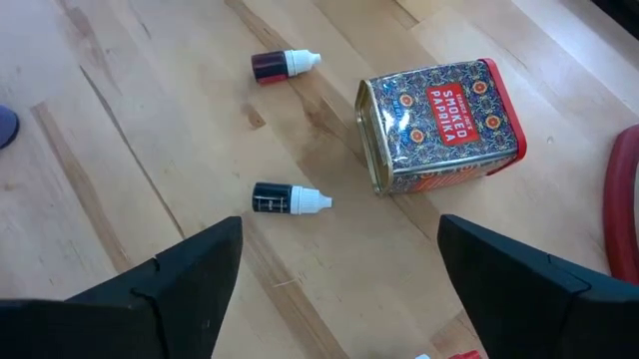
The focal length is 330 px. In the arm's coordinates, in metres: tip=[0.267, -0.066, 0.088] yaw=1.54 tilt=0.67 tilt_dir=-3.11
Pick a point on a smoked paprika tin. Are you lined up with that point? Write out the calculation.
Smoked paprika tin: at (442, 134)
Going straight down, the gripper lands at: (341, 257)
Error right in the image: about 0.056 m
Error up in the image: about 0.064 m
Image right, in the arm's axes = (cos(yaw), sin(yaw)) = (cos(1.54), sin(1.54)) = (0.031, 1.000)
Image up, in the arm's axes = (-sin(yaw), cos(yaw)) = (-1.000, 0.031)
Move = error right * image right + error up * image up = 0.056 * (0.031, 1.000) + 0.064 * (-1.000, 0.031) = (-0.062, 0.058) m
Goal = tip + move = (0.267, -0.066) + (-0.062, 0.058) = (0.205, -0.008) m
Distance to move = sqrt((-0.062)^2 + 0.058^2) = 0.085 m
Lined up (within 0.02 m)? 0.085 >= 0.02, so no
